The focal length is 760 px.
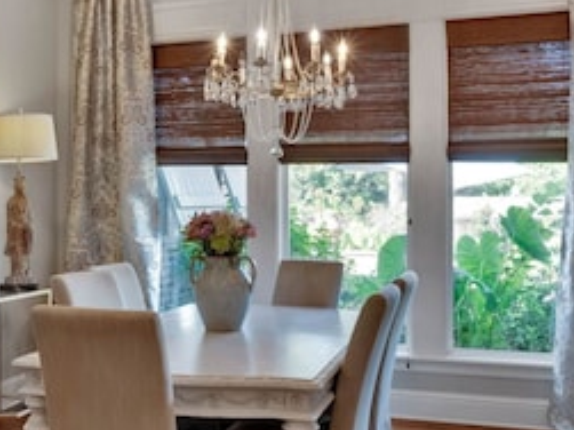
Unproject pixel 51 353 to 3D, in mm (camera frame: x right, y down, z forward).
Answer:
(-688, 402, 2156)

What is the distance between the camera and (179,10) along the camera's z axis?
4.87 m

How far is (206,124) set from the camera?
4.91 metres

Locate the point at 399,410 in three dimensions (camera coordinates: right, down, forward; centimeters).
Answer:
(65, 115, 454)

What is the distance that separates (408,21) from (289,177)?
1172 mm

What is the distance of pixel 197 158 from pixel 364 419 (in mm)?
2634

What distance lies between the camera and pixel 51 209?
5.03m

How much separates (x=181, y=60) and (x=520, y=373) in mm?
2807

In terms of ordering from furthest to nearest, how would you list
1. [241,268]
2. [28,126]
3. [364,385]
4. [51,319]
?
1. [28,126]
2. [241,268]
3. [364,385]
4. [51,319]

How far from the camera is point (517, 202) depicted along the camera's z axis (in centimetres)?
445

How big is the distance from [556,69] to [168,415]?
3.15 meters

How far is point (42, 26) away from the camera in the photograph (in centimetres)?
496

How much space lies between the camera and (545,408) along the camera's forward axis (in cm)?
435

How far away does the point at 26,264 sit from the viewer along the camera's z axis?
14.5 feet

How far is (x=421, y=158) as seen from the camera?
4.49m

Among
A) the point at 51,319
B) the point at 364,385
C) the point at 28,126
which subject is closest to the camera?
the point at 51,319

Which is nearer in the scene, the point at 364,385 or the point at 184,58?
the point at 364,385

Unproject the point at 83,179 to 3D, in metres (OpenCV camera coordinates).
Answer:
(-1.35, -0.23, 4.89)

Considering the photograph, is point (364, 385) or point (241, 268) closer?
point (364, 385)

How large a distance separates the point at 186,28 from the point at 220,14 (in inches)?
9.9

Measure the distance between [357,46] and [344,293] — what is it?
1.51 metres

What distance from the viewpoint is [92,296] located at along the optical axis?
133 inches

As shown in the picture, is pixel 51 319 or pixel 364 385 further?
pixel 364 385
